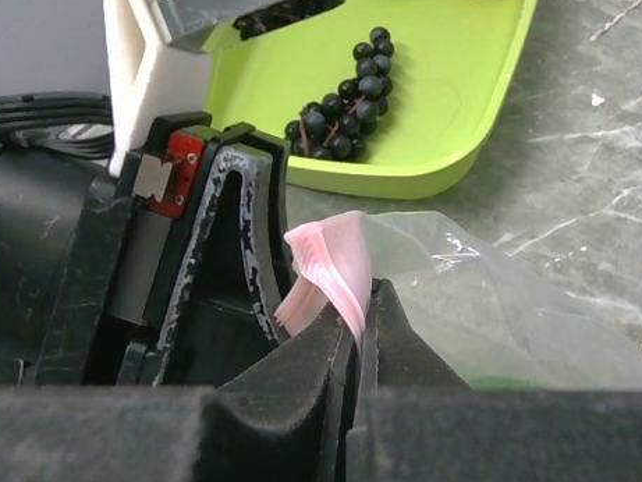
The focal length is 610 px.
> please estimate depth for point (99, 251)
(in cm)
14
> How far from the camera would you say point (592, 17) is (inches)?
20
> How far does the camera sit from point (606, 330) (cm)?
39
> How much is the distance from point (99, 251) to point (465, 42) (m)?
0.46
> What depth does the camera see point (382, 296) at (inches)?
5
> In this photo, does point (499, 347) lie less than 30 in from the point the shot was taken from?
Yes
